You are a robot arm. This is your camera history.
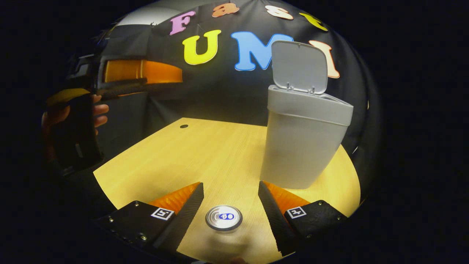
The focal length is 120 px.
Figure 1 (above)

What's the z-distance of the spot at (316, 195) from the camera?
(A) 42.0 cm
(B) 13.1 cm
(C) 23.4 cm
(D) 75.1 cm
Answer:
C
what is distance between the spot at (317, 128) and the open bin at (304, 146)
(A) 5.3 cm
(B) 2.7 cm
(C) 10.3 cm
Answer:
A
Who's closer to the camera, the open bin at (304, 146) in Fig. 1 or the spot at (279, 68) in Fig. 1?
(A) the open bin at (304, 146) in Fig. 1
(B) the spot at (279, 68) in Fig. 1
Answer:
A
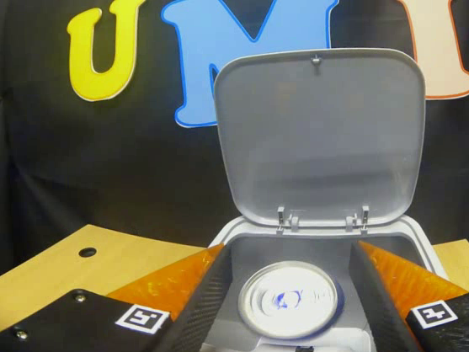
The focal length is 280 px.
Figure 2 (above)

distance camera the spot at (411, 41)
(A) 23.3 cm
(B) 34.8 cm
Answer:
B
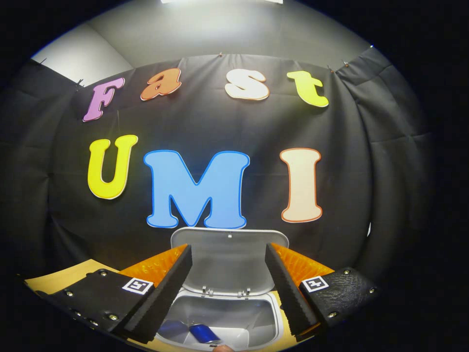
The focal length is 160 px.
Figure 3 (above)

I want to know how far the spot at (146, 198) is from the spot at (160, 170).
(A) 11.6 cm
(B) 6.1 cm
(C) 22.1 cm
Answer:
A
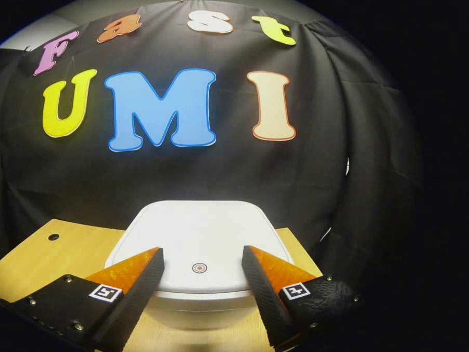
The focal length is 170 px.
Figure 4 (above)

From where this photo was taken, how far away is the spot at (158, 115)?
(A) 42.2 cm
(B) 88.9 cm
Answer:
A
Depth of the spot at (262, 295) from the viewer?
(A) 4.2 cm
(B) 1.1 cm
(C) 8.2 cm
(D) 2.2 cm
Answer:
C
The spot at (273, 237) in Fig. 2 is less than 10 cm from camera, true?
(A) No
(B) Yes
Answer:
A
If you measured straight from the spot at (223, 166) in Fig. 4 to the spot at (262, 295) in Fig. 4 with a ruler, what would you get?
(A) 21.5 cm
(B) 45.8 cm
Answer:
B
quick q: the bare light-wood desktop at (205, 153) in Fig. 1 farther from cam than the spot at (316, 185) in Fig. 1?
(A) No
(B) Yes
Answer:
B
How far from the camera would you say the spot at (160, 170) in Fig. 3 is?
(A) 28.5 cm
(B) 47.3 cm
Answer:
B
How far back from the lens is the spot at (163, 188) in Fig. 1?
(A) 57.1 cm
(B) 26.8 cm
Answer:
B
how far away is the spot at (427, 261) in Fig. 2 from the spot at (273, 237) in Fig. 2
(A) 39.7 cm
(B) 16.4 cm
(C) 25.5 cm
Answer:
B
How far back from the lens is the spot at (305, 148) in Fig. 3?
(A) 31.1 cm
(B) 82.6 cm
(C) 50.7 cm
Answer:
C
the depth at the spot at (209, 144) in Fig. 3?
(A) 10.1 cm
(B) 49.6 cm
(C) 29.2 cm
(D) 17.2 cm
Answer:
B
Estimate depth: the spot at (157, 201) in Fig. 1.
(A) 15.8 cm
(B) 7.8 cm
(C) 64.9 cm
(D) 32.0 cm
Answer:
B
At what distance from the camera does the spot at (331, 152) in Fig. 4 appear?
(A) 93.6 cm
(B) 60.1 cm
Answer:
B
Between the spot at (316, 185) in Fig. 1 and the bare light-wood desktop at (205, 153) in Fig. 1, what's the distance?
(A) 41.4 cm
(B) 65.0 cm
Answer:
A
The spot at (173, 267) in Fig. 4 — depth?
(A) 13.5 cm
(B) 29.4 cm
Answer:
A
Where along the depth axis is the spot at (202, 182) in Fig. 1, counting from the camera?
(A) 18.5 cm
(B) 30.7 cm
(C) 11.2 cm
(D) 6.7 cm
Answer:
B
